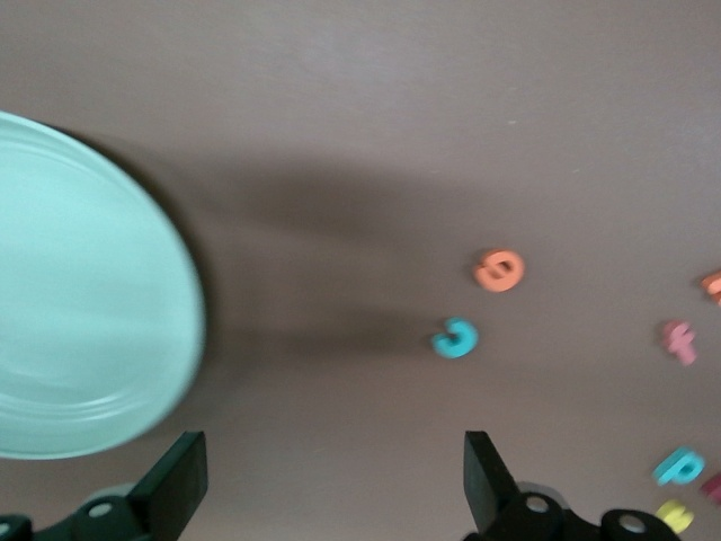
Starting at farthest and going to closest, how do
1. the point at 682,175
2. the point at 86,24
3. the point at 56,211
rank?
1. the point at 682,175
2. the point at 56,211
3. the point at 86,24

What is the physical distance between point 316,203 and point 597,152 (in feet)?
0.536

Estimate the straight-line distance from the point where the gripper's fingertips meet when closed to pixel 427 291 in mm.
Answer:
127

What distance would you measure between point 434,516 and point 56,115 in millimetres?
356

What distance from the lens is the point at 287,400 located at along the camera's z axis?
0.941 feet

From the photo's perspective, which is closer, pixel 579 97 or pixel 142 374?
pixel 579 97

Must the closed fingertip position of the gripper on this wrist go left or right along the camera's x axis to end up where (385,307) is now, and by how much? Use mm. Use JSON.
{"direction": "right", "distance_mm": 24}

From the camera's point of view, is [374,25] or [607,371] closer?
[374,25]

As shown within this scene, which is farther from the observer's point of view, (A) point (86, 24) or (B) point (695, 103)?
(B) point (695, 103)

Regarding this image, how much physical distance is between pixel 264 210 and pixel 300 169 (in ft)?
0.100

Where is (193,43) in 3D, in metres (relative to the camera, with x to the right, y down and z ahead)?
(-0.085, -0.115, 0.216)

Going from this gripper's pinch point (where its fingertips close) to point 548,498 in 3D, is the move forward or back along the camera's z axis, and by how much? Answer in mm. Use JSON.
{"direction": "back", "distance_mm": 60}

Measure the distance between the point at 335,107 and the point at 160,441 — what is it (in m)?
0.241

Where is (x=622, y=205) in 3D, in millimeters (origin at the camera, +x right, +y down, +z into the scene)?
(155, -42, 260)

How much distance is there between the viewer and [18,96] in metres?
0.218

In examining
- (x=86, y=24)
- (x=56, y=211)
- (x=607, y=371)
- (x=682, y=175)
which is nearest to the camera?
(x=86, y=24)

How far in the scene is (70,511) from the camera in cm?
30.4

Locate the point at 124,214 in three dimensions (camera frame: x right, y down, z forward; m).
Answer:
(-0.129, -0.033, 0.233)

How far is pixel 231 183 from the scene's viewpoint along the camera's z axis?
0.239m

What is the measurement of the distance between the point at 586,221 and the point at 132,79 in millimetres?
263

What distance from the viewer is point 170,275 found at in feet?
0.789

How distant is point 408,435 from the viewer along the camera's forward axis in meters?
0.303

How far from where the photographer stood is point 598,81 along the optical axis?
0.772ft

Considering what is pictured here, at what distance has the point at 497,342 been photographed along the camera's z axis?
0.932 feet

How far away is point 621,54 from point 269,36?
185 millimetres

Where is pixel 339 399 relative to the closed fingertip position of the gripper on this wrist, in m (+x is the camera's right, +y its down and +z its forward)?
(-0.006, 0.020, 0.125)

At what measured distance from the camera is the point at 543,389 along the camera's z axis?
11.77 inches
